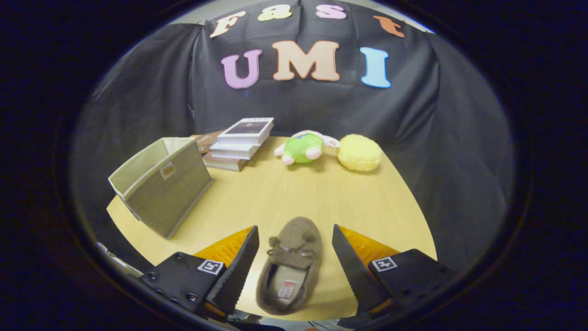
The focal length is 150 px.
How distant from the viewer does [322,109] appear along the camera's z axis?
761 millimetres

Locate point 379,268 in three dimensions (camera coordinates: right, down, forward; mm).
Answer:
(46, 63, 57)

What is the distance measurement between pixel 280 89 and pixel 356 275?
91.3 centimetres

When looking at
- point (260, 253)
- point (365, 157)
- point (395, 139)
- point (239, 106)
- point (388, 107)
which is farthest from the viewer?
point (239, 106)

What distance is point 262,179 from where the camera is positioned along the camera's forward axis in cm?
44.6

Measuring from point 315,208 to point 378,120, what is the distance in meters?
0.67

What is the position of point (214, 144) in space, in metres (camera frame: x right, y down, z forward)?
(-0.313, -0.115, 0.495)

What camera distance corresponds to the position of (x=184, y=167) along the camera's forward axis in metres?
0.30

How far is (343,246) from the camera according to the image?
106 mm

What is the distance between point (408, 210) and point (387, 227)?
0.10 m

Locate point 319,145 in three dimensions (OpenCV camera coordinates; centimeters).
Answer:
(6.8, -9.2, 45.6)

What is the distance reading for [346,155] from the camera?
0.47 m

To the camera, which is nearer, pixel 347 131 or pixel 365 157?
pixel 365 157

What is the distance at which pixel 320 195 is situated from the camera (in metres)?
0.39

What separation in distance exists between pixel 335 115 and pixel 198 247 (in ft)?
2.86

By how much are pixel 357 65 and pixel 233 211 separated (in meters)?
0.92

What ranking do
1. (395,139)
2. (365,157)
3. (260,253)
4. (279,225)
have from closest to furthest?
(260,253), (279,225), (365,157), (395,139)

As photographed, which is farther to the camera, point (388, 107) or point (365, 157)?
point (388, 107)

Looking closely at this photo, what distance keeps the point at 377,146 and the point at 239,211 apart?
0.47 meters

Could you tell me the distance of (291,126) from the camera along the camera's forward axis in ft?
2.83

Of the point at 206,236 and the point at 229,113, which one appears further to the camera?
the point at 229,113

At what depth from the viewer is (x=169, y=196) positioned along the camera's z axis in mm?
256

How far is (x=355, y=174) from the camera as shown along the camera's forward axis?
1.493ft
